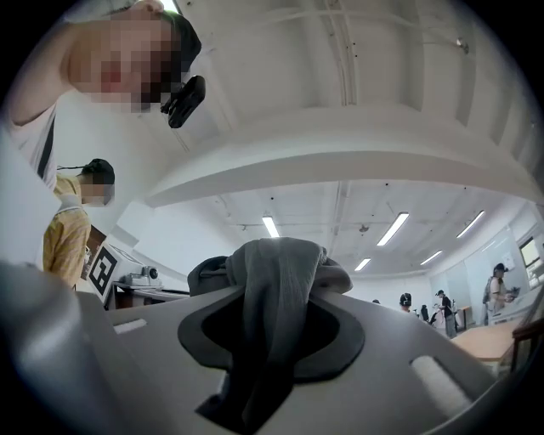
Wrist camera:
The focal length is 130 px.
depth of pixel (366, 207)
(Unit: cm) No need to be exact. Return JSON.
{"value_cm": 275}
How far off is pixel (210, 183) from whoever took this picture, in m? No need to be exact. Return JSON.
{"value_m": 1.03}
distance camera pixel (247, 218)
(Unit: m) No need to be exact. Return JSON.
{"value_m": 3.61}
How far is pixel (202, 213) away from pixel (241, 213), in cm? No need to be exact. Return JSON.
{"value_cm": 103}
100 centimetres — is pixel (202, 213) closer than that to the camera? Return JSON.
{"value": false}
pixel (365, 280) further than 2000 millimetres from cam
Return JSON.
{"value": true}
